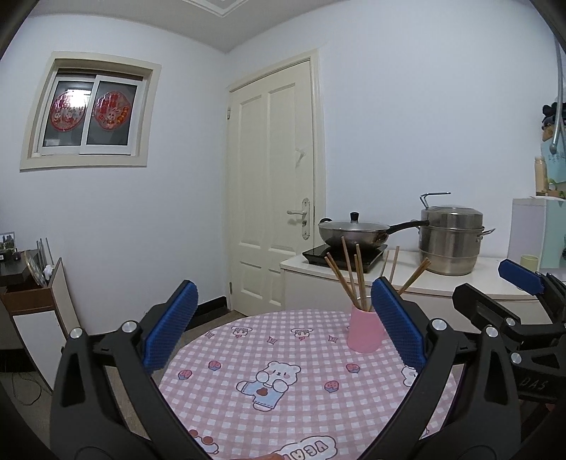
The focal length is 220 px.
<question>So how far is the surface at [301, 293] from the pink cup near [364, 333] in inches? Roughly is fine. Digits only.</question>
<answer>17</answer>
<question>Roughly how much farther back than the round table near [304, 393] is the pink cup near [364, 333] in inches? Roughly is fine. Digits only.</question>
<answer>4</answer>
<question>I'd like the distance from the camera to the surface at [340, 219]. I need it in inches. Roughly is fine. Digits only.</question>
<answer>48</answer>
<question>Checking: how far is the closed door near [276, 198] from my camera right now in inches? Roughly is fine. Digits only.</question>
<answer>58</answer>
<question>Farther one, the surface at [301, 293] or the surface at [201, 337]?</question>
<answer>surface at [301, 293]</answer>
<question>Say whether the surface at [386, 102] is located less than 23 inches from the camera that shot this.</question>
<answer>no</answer>
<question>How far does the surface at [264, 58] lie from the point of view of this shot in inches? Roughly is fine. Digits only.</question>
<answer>57</answer>
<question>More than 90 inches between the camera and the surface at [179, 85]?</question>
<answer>no</answer>
